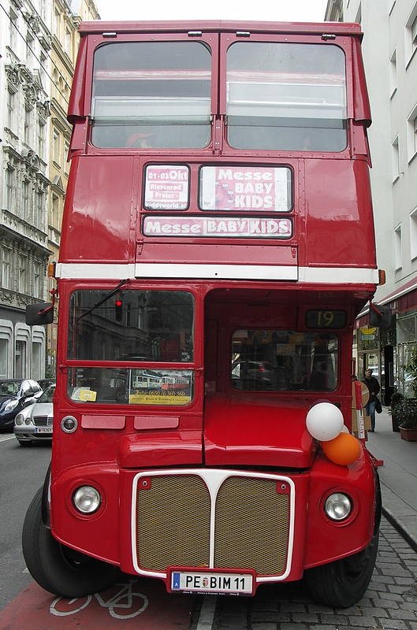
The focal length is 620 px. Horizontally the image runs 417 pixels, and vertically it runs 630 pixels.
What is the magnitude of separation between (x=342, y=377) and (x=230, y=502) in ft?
6.23

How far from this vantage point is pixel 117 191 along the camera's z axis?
458 cm

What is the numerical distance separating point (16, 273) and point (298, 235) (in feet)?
99.5

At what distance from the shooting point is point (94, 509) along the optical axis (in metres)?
4.04

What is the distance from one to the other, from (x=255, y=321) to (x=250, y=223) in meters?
1.25

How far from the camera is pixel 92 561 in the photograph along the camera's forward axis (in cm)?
467

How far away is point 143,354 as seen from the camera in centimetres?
443

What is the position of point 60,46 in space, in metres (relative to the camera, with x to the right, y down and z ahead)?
(-9.76, -17.68, 40.91)

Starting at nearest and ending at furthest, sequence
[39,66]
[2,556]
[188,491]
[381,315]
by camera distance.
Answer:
[188,491]
[381,315]
[2,556]
[39,66]

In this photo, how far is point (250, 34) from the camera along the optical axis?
16.1 feet

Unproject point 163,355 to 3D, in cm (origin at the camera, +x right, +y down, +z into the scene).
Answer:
(-32, 29, 443)

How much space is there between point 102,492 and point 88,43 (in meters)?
3.48

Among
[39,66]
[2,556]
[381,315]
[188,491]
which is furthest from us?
[39,66]

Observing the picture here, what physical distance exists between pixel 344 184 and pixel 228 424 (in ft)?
6.40

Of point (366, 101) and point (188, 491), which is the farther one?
point (366, 101)

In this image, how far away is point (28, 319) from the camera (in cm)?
487

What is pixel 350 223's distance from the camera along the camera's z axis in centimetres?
451

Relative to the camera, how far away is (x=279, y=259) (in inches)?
177

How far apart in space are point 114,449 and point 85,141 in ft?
7.59

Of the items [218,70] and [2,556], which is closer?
[218,70]

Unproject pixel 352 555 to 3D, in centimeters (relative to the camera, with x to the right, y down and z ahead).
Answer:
(98, 164, 424)

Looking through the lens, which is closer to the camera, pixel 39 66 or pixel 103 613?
pixel 103 613

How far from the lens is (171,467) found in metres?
3.96
